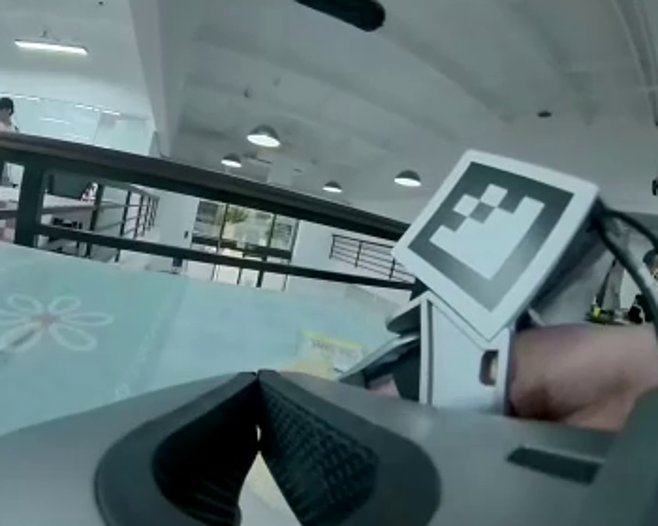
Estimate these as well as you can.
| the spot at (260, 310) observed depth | 49cm |
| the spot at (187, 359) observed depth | 26cm |
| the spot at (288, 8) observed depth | 272cm |
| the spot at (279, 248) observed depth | 749cm |
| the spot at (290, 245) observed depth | 765cm |
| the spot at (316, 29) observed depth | 310cm |
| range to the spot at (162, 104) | 284cm |
